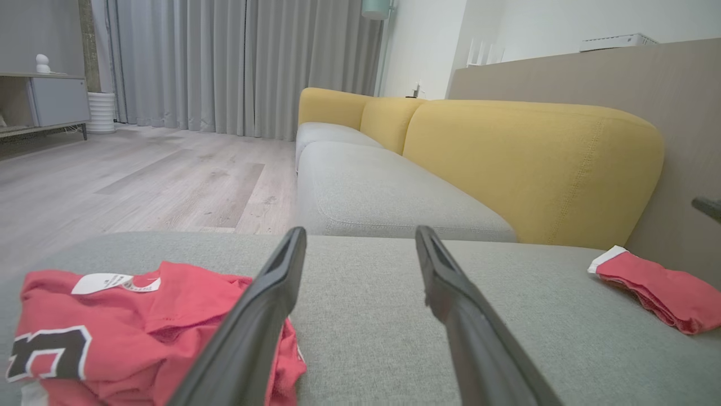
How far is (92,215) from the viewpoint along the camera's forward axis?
3.564 feet

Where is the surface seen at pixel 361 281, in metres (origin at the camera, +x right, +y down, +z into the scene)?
(0.000, 0.078, 0.329)

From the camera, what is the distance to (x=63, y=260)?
305 mm

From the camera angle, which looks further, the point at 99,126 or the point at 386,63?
the point at 386,63

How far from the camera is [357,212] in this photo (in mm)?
643

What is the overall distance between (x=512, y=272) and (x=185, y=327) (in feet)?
1.326

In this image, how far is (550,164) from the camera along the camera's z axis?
714mm

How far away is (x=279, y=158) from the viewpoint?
2.460m

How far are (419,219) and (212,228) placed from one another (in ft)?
2.974

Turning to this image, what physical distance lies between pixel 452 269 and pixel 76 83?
2944 mm

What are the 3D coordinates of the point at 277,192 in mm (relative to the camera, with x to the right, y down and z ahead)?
(-509, -143, 1677)

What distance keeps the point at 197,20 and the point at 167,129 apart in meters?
1.192

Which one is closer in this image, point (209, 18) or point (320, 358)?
point (320, 358)

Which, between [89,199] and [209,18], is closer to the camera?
[89,199]

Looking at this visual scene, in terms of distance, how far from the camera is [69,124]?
6.158 feet

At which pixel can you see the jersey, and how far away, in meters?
(140, 321), 0.182 meters

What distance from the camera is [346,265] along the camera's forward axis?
0.362 meters

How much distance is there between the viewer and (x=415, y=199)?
2.413ft
